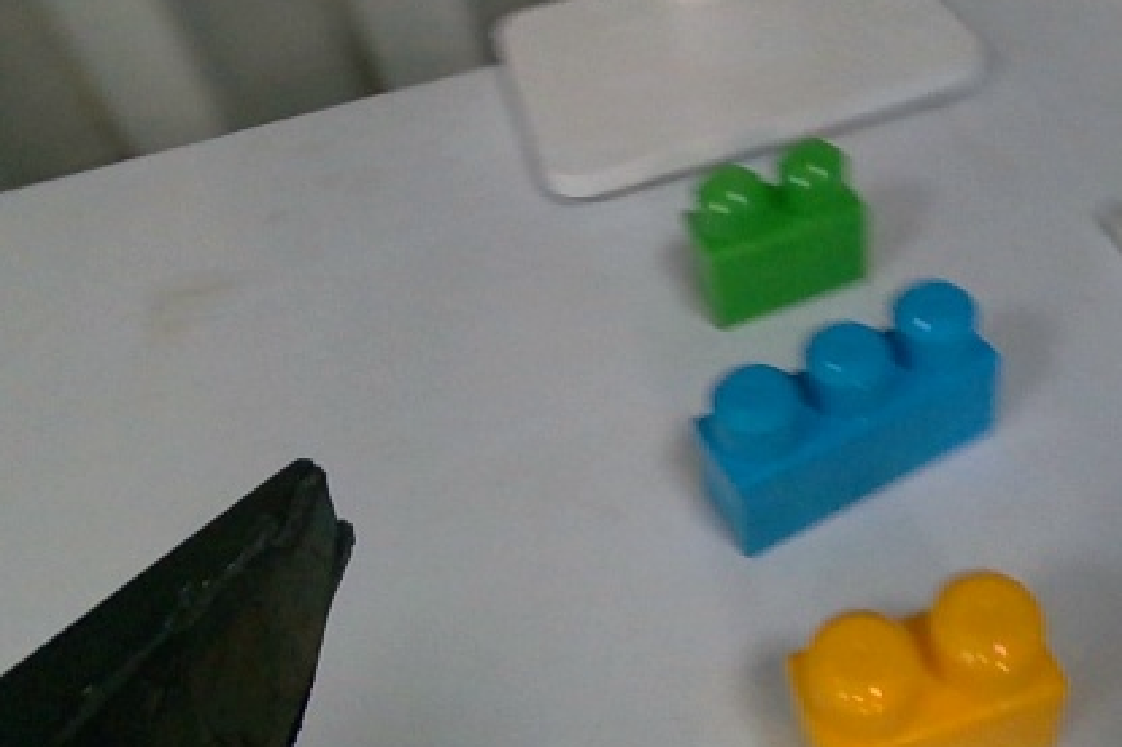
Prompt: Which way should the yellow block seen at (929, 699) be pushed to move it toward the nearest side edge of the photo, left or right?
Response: Right

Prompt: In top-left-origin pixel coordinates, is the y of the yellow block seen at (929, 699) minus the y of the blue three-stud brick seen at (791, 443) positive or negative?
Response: Positive

